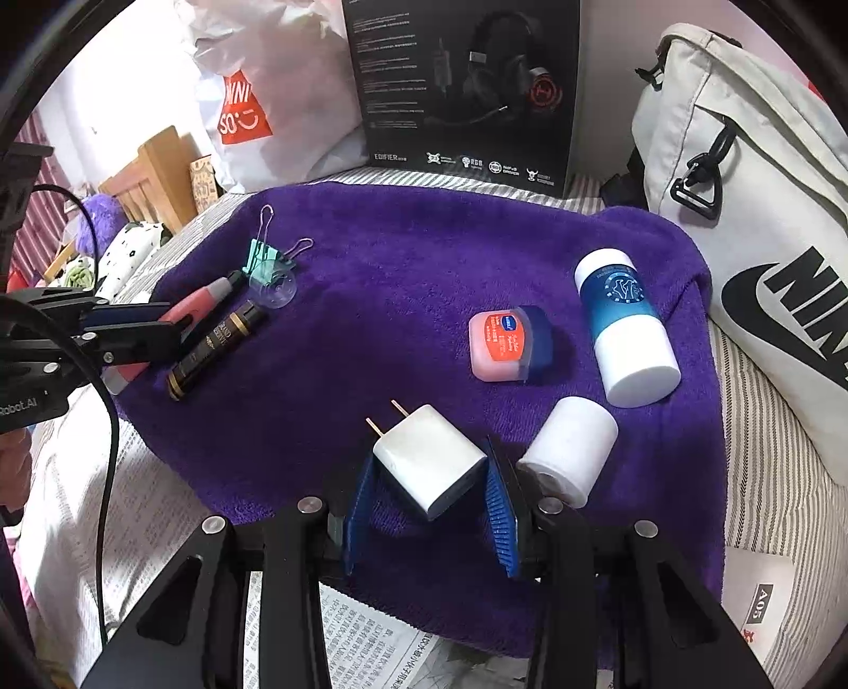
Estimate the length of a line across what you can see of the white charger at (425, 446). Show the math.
True span ≈ 2.6 cm
Edges: (392, 475), (452, 425)
Span in pixels = √((452 − 392)² + (475 − 425)²) = 78 px
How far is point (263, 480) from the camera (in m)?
0.126
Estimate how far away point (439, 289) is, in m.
0.182
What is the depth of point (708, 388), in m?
0.099
